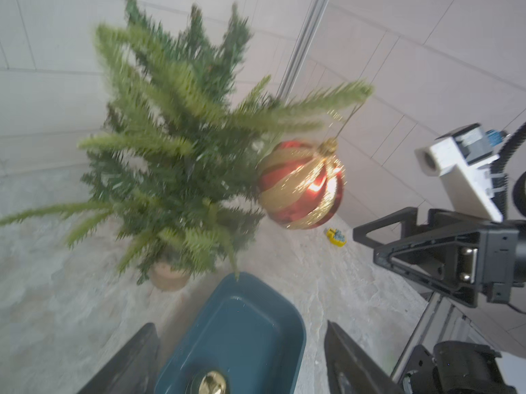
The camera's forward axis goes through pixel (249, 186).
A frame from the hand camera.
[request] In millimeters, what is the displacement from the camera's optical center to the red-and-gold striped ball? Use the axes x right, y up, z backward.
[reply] (47, 20, -178)
